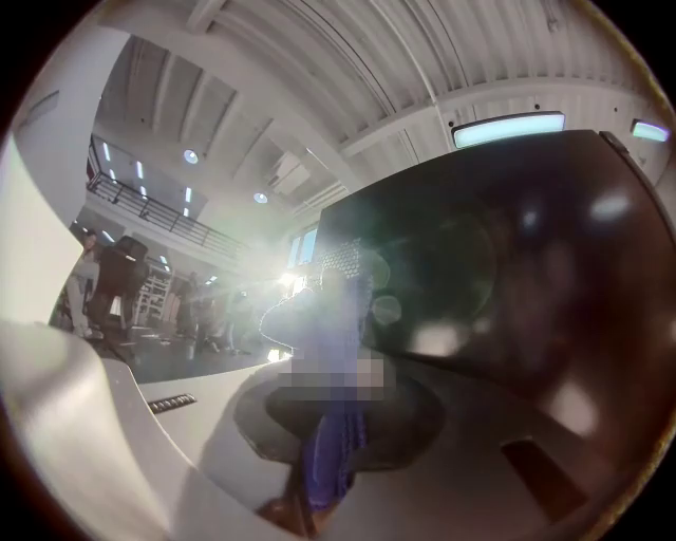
the spot at (264, 144) depth value:
4.1 meters
the spot at (447, 200) depth value:
0.1 meters
the spot at (323, 144) depth value:
1.3 meters
the spot at (279, 181) depth value:
4.7 meters
the spot at (282, 136) depth value:
3.6 meters
